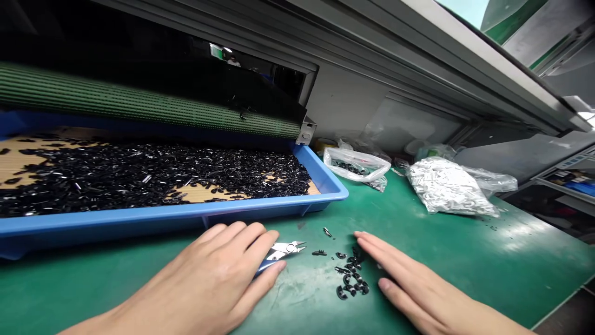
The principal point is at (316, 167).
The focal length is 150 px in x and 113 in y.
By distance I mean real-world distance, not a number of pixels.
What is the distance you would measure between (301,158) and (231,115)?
0.207 meters

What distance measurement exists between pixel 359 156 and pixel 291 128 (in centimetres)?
22.3

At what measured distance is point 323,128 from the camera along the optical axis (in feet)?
1.862

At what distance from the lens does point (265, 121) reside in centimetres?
33.3

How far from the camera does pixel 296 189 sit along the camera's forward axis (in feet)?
1.019

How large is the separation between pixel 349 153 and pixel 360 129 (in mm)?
249

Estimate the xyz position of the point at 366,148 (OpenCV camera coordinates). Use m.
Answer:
(0.206, -0.101, 0.611)

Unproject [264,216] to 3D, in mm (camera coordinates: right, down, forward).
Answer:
(-86, 108, 243)

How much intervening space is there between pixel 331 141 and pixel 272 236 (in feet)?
1.669

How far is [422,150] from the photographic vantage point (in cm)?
69.0

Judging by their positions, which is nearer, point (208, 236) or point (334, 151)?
point (208, 236)

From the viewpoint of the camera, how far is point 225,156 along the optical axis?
355mm

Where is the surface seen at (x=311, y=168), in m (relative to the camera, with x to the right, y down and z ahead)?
(-0.012, 0.003, 0.371)

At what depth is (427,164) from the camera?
0.505 metres

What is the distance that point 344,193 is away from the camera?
26.1cm

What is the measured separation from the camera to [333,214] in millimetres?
301

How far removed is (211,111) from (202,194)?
0.684ft

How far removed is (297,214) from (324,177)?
0.363ft

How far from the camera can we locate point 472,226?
0.404 metres
